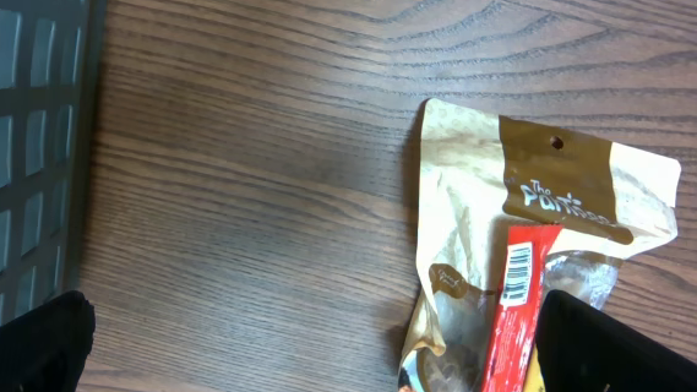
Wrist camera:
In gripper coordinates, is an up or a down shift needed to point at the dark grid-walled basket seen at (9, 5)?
up

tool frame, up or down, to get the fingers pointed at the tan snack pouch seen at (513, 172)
down

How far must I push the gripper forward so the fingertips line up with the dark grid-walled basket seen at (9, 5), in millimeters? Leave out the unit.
73

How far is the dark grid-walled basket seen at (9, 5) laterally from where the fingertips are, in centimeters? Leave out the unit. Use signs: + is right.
-10.0

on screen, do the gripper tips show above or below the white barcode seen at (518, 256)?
below

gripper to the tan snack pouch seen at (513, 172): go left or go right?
right

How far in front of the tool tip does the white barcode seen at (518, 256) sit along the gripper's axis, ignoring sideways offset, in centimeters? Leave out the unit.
8.8

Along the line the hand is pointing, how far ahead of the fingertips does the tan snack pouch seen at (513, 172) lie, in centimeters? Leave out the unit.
12.2

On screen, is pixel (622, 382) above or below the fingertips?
below

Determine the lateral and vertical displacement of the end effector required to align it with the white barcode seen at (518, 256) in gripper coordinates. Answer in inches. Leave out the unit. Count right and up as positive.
[4.2, -2.0]

